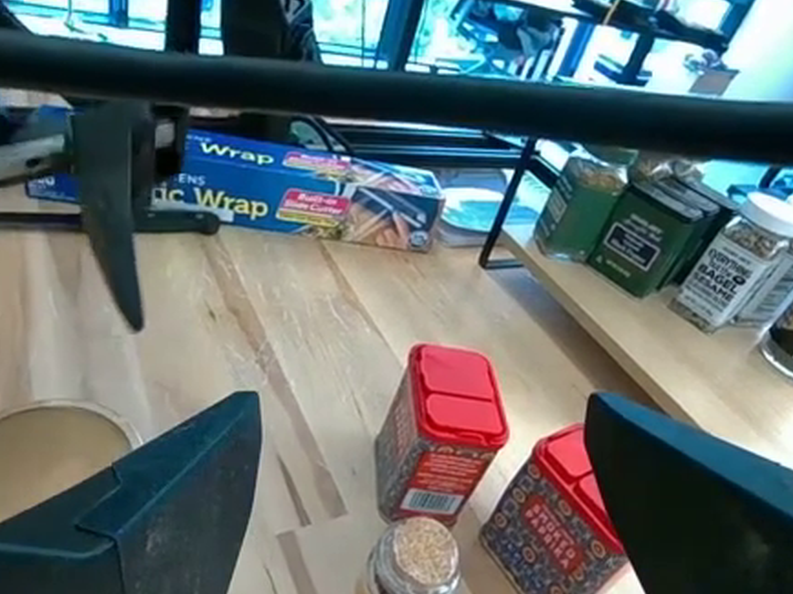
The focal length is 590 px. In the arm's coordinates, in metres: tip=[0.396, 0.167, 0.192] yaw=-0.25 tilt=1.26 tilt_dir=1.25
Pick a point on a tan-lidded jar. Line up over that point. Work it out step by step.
Tan-lidded jar: pixel (406, 585)
Spot straight below the gripper: below the picture
Gap right in the picture: about 0.040 m
Gap up in the picture: about 0.048 m
Picture right, in the arm's axes = (cos(yaw), sin(yaw)) = (cos(-0.25), sin(-0.25)) = (0.969, -0.247)
Picture up, in the arm's axes = (-sin(yaw), cos(yaw)) = (0.247, 0.969)
Move = gap right * picture right + gap up * picture up = 0.040 * (0.969, -0.247) + 0.048 * (0.247, 0.969) = (0.051, 0.037) m
Target = tip + move = (0.396, 0.167) + (0.051, 0.037) = (0.447, 0.204) m
Distance to move = sqrt(0.051^2 + 0.037^2) = 0.063 m
Lined up already (within 0.02 m)? 0.063 >= 0.02, so no
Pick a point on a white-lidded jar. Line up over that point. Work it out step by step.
White-lidded jar: pixel (739, 258)
Spot straight below the gripper: below the picture
Gap right in the picture: about 0.300 m
Gap up in the picture: about 0.305 m
Picture right, in the arm's axes = (cos(yaw), sin(yaw)) = (cos(-0.25), sin(-0.25)) = (0.969, -0.247)
Picture up, in the arm's axes = (-sin(yaw), cos(yaw)) = (0.247, 0.969)
Move = gap right * picture right + gap up * picture up = 0.300 * (0.969, -0.247) + 0.305 * (0.247, 0.969) = (0.366, 0.221) m
Target = tip + move = (0.396, 0.167) + (0.366, 0.221) = (0.762, 0.388) m
Distance to move = sqrt(0.366^2 + 0.221^2) = 0.428 m
Lined up already (within 0.02 m)? 0.428 >= 0.02, so no
